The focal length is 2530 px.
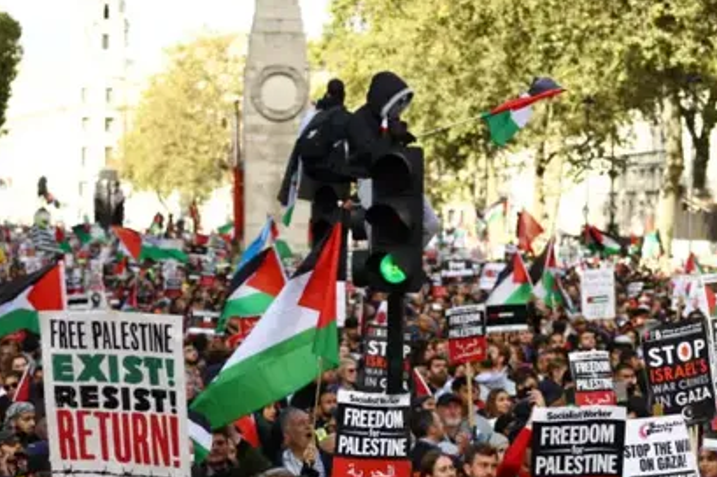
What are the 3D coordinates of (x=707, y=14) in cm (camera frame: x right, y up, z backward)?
(692, 443, -5017)

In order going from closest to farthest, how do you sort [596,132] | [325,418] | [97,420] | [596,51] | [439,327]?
1. [97,420]
2. [325,418]
3. [439,327]
4. [596,51]
5. [596,132]

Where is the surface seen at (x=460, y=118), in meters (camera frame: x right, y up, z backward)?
(2.54, 3.00, -63.16)

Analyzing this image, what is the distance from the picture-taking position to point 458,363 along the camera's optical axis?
71.5 ft

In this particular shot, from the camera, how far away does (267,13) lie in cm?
4221

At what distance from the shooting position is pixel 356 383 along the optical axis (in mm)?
21531

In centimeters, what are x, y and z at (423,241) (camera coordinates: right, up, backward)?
(34, -1, -1340)

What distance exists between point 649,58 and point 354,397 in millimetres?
39398

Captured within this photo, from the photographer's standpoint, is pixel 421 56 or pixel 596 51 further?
pixel 421 56

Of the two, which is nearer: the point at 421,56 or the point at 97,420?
the point at 97,420

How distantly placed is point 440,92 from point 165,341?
55.9 meters

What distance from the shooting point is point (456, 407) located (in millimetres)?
18272

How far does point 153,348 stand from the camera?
1004 centimetres

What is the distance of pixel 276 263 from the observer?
19132 millimetres

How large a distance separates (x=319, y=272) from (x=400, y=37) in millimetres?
55550

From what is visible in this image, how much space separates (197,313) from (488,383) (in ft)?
33.2

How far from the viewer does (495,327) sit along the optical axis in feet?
79.4

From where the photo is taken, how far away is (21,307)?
19.3 m

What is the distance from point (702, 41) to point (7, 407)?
107ft

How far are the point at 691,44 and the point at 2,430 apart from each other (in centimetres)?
3315

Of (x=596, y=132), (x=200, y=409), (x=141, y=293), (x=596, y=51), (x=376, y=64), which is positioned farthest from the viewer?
(x=376, y=64)

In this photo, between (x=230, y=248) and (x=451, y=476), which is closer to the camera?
(x=451, y=476)

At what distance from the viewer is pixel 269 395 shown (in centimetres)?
1289
